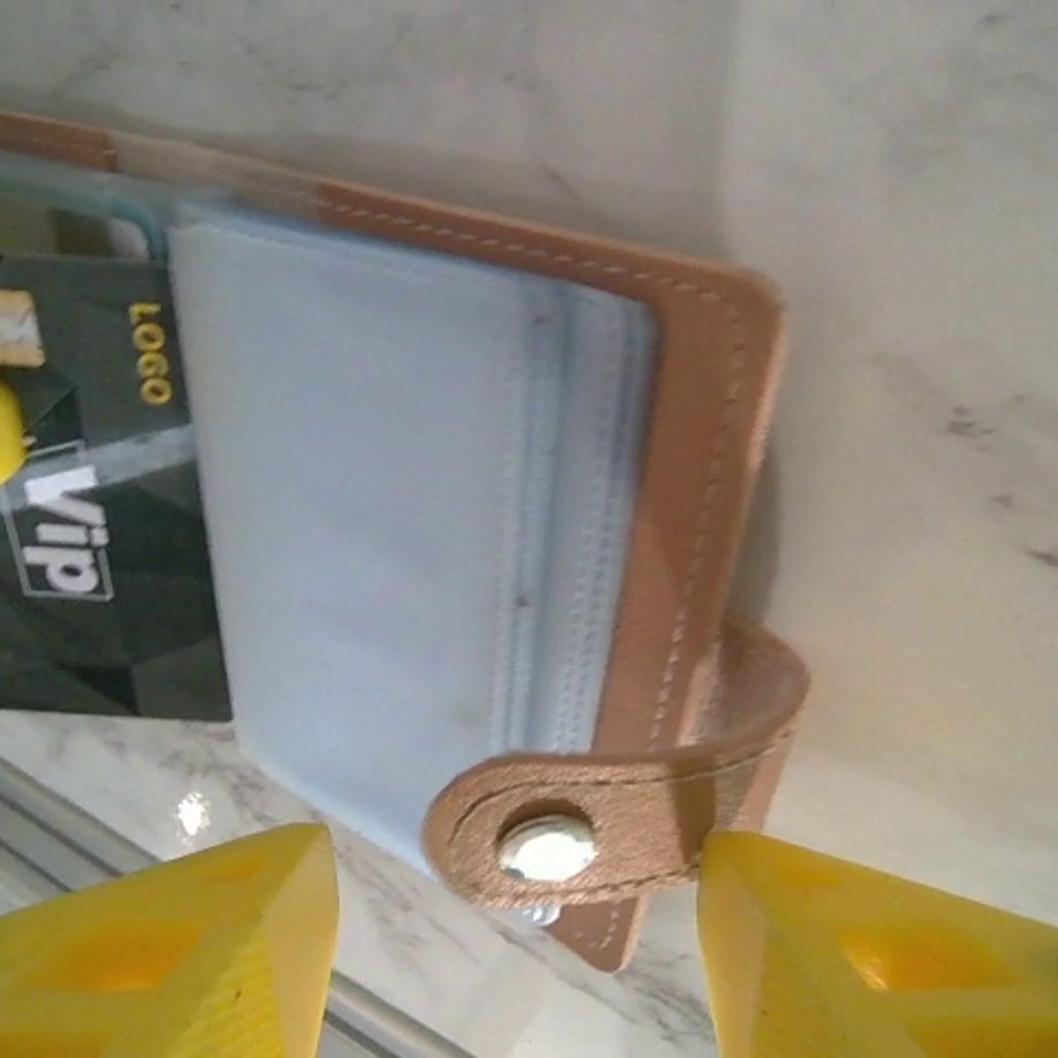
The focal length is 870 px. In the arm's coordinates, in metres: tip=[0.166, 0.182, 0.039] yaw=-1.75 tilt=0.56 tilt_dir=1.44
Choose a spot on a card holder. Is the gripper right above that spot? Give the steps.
Card holder: at (702, 693)
Going straight down, the gripper lands at: (518, 871)
Offset right in the image ≈ 0.011 m
Offset up in the image ≈ 0.013 m
Image right, in the arm's axes = (cos(yaw), sin(yaw)) = (cos(-1.75), sin(-1.75)) = (-0.178, -0.984)
Image up, in the arm's axes = (-sin(yaw), cos(yaw)) = (0.984, -0.178)
Move = offset right × image right + offset up × image up = 0.011 × (-0.178, -0.984) + 0.013 × (0.984, -0.178) = (0.011, -0.013) m
Target = tip + move = (0.166, 0.182) + (0.011, -0.013) = (0.177, 0.169) m
Distance to move = √(0.011² + (-0.013)²) = 0.017 m
Lined up (within 0.02 m)? 0.017 < 0.02, so yes
